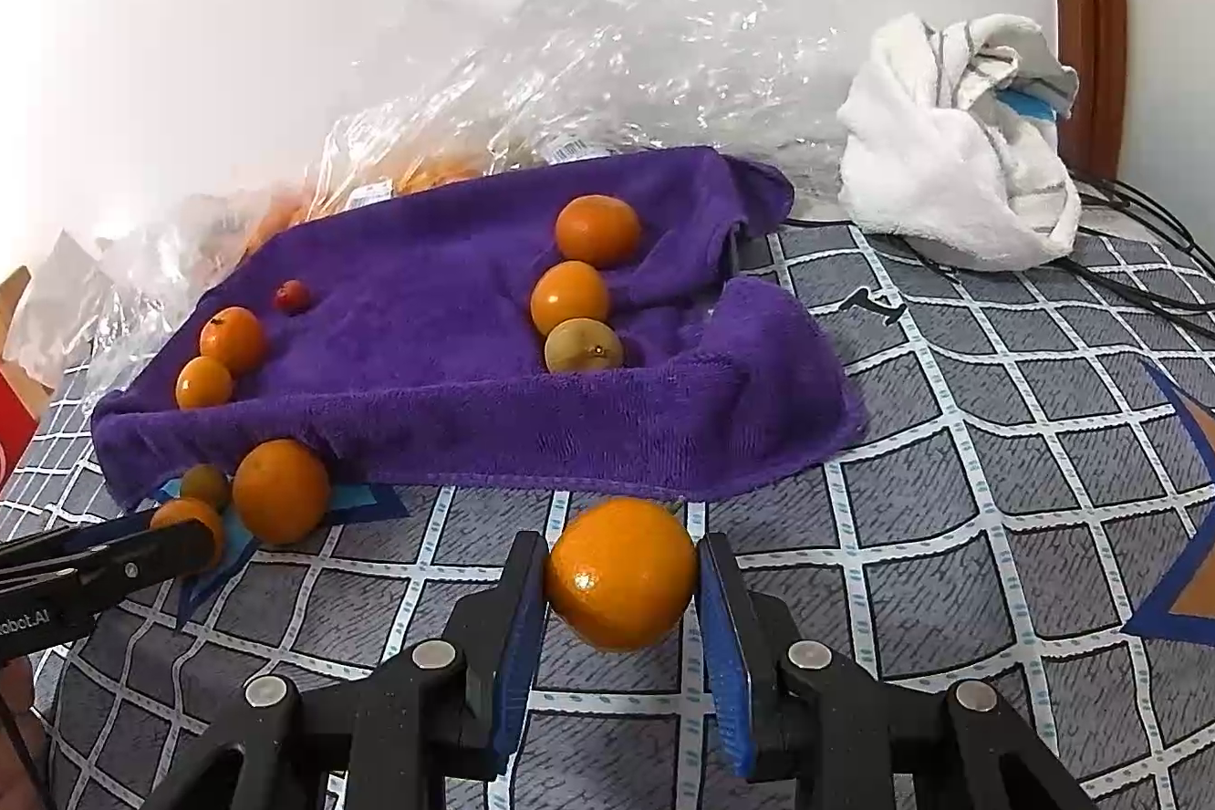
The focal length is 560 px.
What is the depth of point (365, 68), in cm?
38.5
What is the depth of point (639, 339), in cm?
21.6
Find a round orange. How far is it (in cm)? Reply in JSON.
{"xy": [622, 565], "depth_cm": 10.2}
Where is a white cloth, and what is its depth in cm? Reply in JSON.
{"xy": [941, 165], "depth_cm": 20.0}
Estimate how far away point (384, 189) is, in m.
0.386
